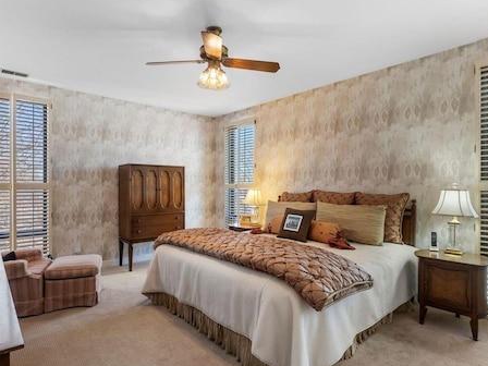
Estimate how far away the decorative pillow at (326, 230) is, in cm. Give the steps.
Edge pixels: (310, 227), (340, 233)
Real size ≈ 34.3 cm
Size in the image = √((340 − 310)² + (233 − 227)²) = 31 px
Focal length ≈ 300 px
Depth = focal length × real size / size in the image = 300 × 34.3 / 31 = 331.9 cm
